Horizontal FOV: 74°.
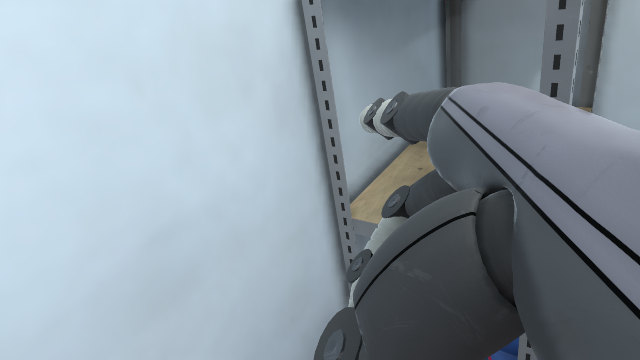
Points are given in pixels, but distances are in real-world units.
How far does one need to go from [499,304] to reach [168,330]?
0.626m

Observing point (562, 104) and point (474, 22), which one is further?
point (474, 22)

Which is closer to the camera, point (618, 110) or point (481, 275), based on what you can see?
point (481, 275)

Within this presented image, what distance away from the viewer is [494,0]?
127.0 centimetres

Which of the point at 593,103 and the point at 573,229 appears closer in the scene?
the point at 573,229

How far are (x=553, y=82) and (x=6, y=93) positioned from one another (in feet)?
2.114

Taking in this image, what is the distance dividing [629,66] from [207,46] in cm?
116.7

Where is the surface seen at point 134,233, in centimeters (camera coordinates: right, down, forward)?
(-23.9, 6.9, 54.4)

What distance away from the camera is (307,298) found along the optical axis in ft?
2.973

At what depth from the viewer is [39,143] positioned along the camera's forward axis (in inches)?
17.27

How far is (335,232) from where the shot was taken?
3.166ft

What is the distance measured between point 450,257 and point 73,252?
0.515 m

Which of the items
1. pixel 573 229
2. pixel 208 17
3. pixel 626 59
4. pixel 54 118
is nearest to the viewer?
pixel 573 229

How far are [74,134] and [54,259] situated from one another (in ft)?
0.460

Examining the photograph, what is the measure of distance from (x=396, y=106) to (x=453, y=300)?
4.10 inches

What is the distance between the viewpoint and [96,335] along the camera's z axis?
20.48 inches

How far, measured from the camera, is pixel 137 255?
0.552m

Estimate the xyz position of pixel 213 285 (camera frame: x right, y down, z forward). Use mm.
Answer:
(-170, 168, 672)

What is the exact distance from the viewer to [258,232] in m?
0.744

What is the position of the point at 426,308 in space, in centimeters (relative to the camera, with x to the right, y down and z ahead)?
(1.9, 2.3, 7.6)

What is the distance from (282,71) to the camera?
737mm

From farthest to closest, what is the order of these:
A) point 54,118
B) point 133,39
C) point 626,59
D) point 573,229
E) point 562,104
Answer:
point 626,59
point 133,39
point 54,118
point 562,104
point 573,229

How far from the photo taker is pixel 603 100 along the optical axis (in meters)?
1.234
